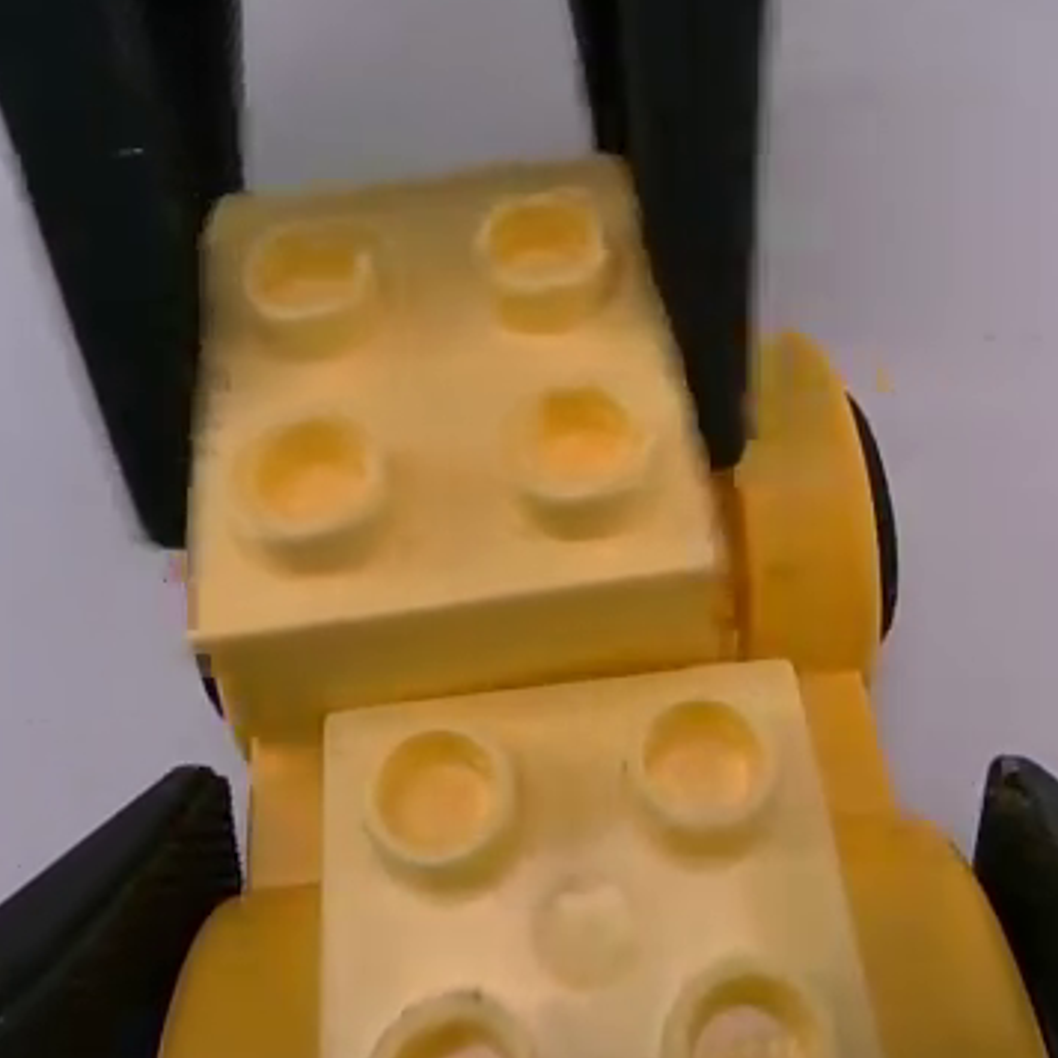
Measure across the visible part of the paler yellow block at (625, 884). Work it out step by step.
Real size ≈ 3.0 cm
Edge pixels: (322, 884), (842, 884)
Size in pixels = 842 − 322 = 520 px
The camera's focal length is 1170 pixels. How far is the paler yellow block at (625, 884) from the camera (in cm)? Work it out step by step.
Distance = focal length × real size / size in pixels = 1170 × 3.0 / 520 = 6.8 cm
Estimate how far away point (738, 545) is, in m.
0.092
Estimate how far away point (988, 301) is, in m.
0.147
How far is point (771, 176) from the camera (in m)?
0.161
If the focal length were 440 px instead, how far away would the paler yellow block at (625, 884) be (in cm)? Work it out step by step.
Distance = focal length × real size / size in pixels = 440 × 3.0 / 520 = 2.5 cm
